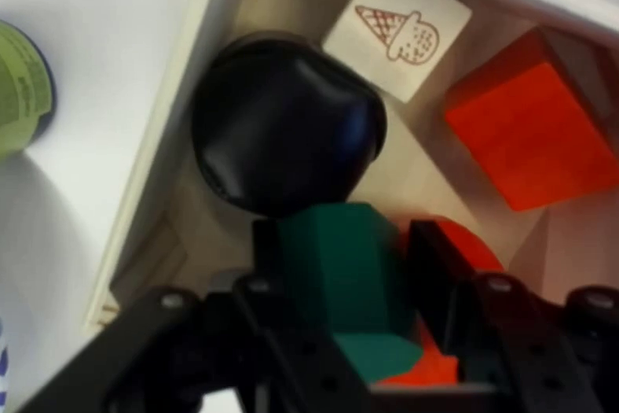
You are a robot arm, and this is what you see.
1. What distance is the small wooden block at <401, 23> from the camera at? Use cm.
15
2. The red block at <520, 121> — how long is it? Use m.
0.05
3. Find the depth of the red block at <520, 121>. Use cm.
16
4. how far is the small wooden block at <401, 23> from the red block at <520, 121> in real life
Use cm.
4
